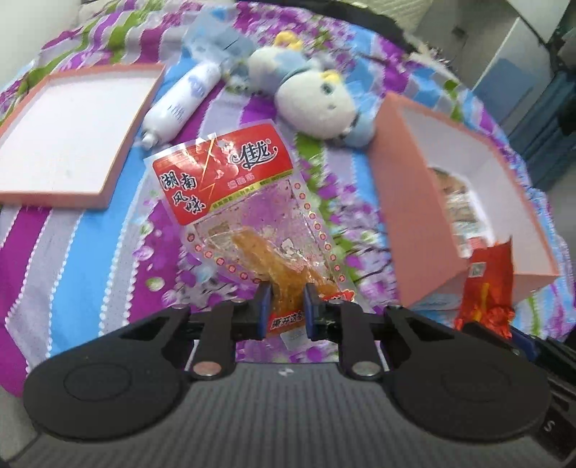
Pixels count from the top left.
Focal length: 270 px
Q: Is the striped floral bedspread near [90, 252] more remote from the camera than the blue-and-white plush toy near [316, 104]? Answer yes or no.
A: no
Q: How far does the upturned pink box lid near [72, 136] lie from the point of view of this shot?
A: Close to 31.5 cm.
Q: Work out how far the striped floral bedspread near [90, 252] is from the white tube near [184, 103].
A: Straight line: 25.2 cm.
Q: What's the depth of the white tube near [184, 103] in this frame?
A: Estimated at 35.6 cm.
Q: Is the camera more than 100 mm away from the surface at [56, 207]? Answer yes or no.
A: yes
